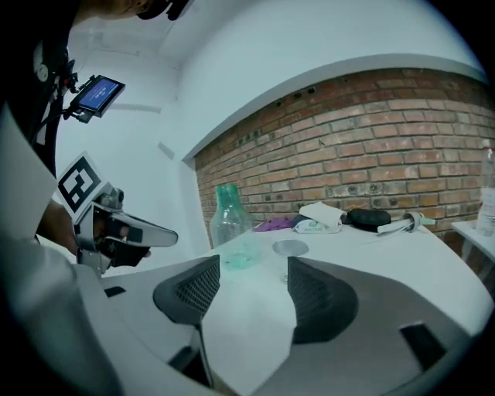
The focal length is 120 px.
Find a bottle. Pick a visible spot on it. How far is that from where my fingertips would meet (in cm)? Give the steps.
Where the fingertips would meet: pixel (241, 254), depth ≈ 10.7 cm
Bottle: pixel (229, 220), depth ≈ 29.5 cm
Ahead = object depth - fingertip depth = 29.5 - 10.7 = 18.8 cm
Right of the fingertips ≈ -4.3 cm
Down from the fingertips ≈ 0.1 cm
Distance = sqrt(ahead^2 + right^2 + down^2) = sqrt(18.8^2 + (-4.3)^2 + 0.1^2) = 19.3 cm
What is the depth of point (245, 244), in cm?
29.6
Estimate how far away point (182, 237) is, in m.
1.14
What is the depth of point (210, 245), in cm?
131.2
